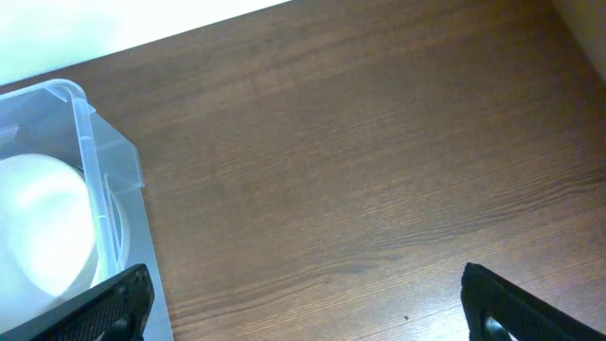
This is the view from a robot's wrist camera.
Right now, the container seen at (x=53, y=127) is 385 millimetres from the gripper tips.
